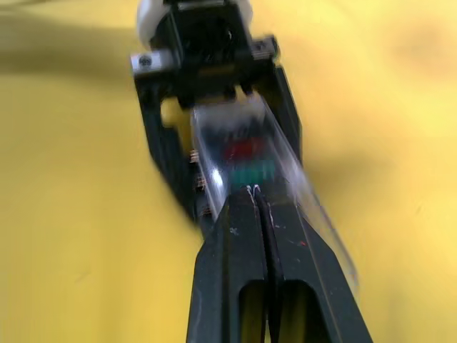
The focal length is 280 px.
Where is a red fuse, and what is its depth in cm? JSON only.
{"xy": [245, 149], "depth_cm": 12.7}
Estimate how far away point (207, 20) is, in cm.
13.0
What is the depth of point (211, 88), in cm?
15.1
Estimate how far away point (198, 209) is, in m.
0.13
